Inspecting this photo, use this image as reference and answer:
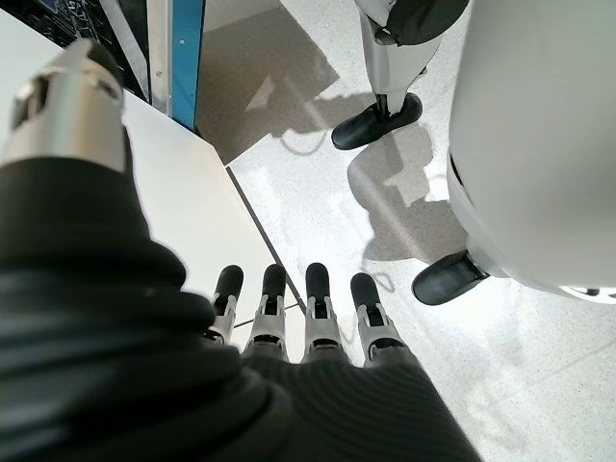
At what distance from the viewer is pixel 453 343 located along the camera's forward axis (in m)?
0.495

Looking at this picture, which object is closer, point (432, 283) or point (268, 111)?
point (432, 283)

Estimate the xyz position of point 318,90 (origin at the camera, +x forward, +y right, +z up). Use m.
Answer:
(0.692, 0.071, 0.279)

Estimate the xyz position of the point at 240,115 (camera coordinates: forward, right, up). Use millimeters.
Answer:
(730, -112, 235)

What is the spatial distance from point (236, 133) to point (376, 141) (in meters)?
0.323

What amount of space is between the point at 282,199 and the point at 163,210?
0.316 meters

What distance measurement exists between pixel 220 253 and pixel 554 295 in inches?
20.11

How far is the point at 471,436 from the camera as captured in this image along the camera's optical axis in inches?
18.09

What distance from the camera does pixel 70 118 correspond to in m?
0.067

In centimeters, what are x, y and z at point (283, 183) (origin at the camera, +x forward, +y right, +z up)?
(65.1, -0.7, 6.6)

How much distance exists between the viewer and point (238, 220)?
0.518 metres

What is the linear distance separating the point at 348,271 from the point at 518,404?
30.1 cm

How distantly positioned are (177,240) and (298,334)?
232 millimetres

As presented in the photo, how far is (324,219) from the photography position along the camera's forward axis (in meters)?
0.605

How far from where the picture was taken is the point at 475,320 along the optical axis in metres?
0.496

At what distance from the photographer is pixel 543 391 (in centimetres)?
44.9

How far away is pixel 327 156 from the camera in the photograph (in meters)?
0.641

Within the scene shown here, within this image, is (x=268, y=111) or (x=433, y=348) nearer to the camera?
(x=433, y=348)

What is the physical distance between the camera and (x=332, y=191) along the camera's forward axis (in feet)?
2.023

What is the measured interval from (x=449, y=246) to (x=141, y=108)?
55.6cm

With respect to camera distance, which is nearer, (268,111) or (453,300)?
(453,300)
